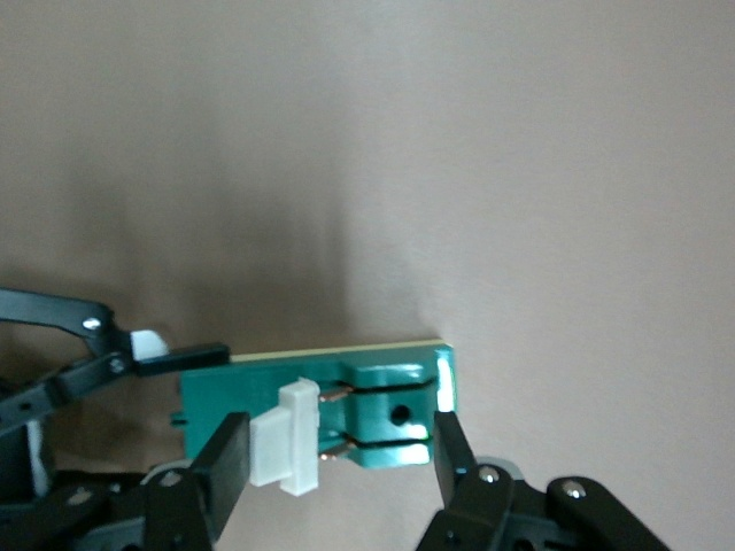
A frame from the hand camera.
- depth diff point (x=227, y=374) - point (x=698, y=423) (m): -0.045
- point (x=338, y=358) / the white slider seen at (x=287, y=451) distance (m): 0.050
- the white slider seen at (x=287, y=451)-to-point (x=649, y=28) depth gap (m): 0.081
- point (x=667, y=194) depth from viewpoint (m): 0.233
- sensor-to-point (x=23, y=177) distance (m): 0.209
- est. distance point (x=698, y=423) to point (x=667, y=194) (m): 0.122
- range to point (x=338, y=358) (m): 0.194
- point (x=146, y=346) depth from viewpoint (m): 0.184
